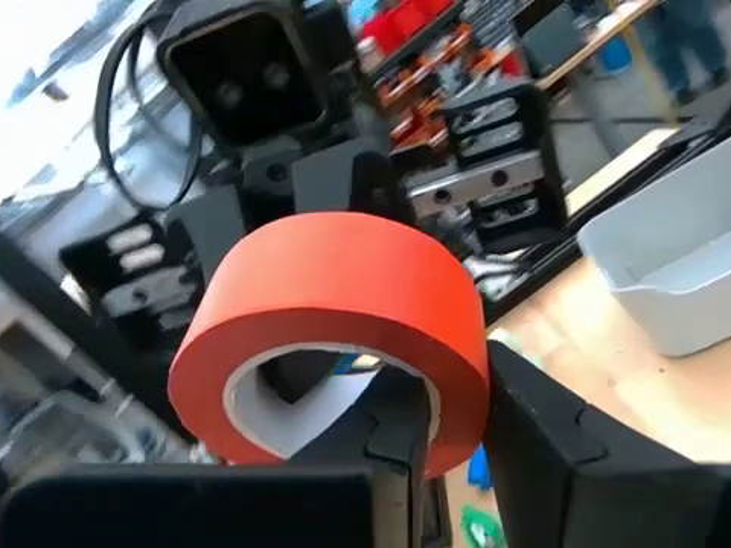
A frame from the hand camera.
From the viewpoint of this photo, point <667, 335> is 0.351 m away.
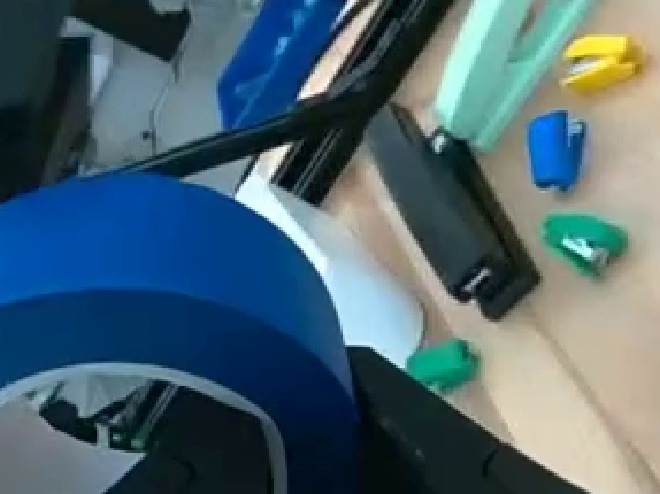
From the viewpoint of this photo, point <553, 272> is 0.396 m away.
